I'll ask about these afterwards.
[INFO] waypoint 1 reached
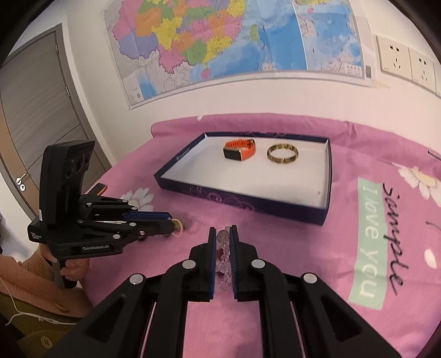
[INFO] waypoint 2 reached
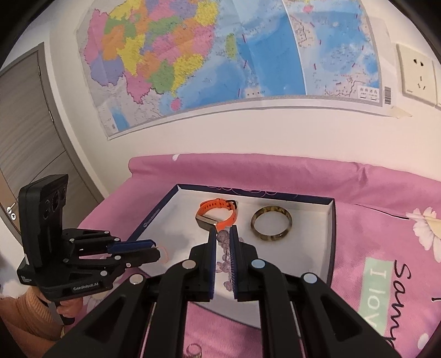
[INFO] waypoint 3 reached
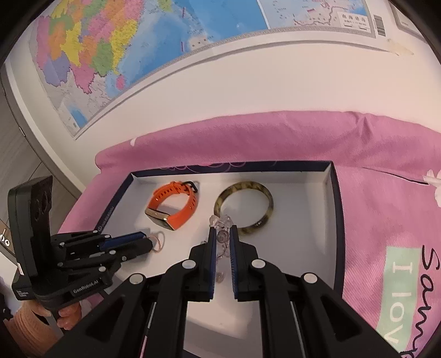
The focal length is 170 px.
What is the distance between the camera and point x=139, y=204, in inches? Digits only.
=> 9.5
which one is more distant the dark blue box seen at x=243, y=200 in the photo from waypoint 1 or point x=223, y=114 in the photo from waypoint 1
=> point x=223, y=114 in the photo from waypoint 1
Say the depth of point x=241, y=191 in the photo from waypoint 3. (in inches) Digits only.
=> 7.4
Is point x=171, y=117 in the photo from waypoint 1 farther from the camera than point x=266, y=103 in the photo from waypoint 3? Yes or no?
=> Yes
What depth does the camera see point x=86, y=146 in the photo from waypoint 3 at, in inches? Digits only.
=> 19.7
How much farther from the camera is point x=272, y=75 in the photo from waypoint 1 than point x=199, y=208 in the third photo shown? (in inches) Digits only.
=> 4.9
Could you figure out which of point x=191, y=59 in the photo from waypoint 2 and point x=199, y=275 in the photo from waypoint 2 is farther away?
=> point x=191, y=59 in the photo from waypoint 2
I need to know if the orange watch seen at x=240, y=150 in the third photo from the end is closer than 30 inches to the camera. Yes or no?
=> Yes
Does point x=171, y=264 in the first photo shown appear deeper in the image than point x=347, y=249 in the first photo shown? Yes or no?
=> Yes
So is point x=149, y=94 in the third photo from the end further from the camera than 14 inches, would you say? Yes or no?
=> Yes
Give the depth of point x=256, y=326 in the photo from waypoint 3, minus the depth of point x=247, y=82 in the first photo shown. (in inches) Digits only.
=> -10.5
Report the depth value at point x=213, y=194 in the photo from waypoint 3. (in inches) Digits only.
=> 7.9
